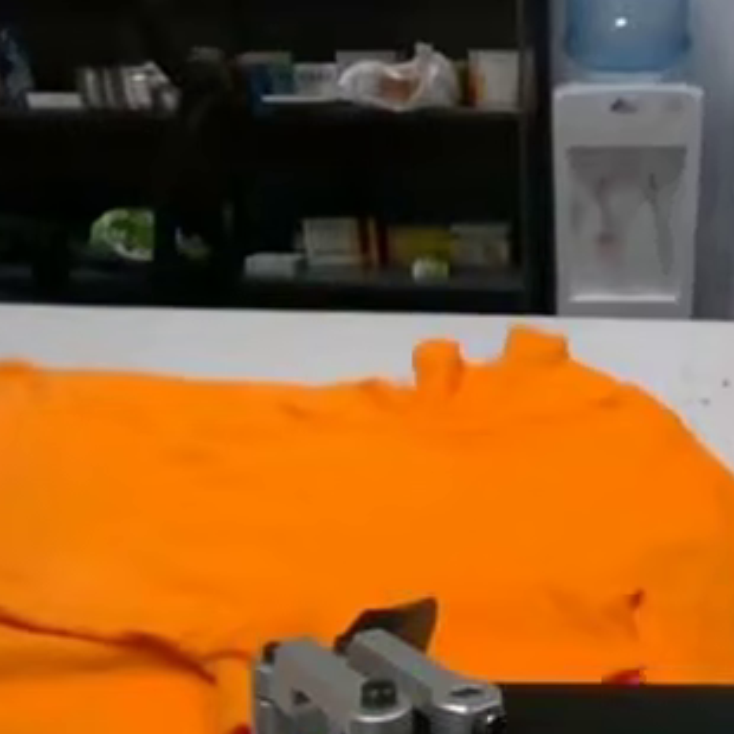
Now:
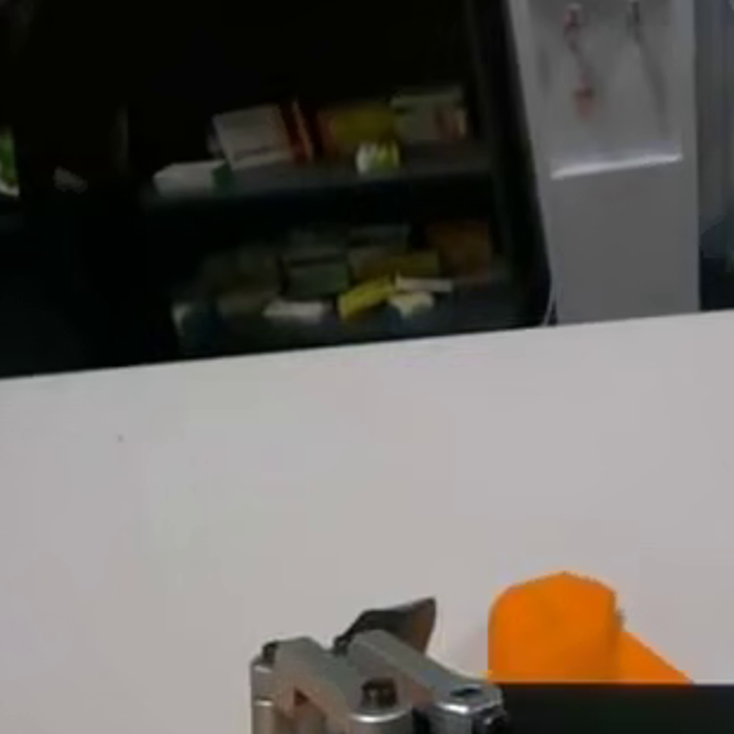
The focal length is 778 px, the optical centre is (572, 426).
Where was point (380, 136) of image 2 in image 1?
[435, 253]
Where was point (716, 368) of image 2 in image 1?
[620, 340]
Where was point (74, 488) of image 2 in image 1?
[210, 355]
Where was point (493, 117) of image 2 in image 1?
[530, 248]
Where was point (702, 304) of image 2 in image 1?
hidden
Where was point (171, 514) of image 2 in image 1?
[271, 369]
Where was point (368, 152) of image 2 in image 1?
[423, 264]
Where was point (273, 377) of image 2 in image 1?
[342, 321]
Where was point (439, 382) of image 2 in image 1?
[447, 332]
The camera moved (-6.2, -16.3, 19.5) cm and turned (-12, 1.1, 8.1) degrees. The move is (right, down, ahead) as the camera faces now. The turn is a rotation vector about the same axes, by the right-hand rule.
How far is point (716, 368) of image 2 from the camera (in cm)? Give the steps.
Match in image 1: (620, 340)
Lens distortion: small
With the camera's turn undone = (620, 340) rotated by (12, -1.1, -8.1) degrees = (582, 164)
Parallax in y = 164 - 368 = -204 px
Pixels from centre = 164 - 426 = -262 px
Depth = (focal length · move down - pixels from centre · move ahead) / parallax = (778 · (-16.3) - (-262) · 19.5) / (-204) = (-12681.4 - (-5109)) / (-204) = -7572.4 / (-204) = 37.1 cm
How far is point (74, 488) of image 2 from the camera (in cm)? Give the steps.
Match in image 1: (210, 355)
Lens distortion: small
With the camera's turn undone = (210, 355) rotated by (12, -1.1, -8.1) degrees = (160, 240)
Parallax in y = 240 - 488 = -248 px
Pixels from centre = 240 - 426 = -186 px
Depth = (focal length · move down - pixels from centre · move ahead) / parallax = (778 · (-16.3) - (-186) · 19.5) / (-248) = (-12681.4 - (-3627)) / (-248) = -9054.4 / (-248) = 36.5 cm
